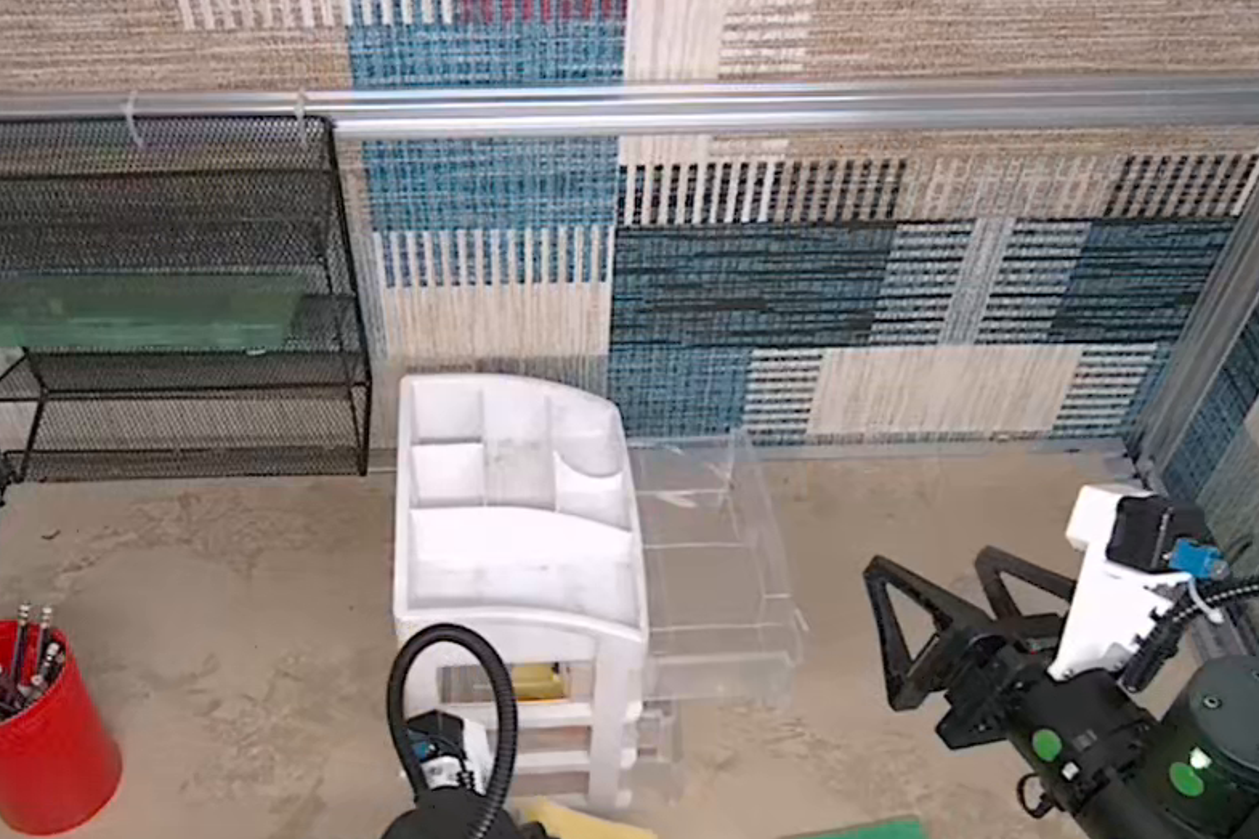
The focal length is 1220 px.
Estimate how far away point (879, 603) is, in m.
0.63
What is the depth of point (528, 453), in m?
0.95
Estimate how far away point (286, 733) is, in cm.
103.7
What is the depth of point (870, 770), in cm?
100.6
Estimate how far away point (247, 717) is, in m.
1.05
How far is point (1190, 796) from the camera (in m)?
0.49
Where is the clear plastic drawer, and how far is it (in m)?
(724, 623), 0.940 m
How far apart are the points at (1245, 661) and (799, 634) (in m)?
0.37
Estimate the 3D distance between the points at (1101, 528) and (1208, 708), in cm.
10.7
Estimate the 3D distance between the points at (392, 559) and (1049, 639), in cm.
40.9
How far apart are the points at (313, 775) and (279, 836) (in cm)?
5.8
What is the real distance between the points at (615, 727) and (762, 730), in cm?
20.8
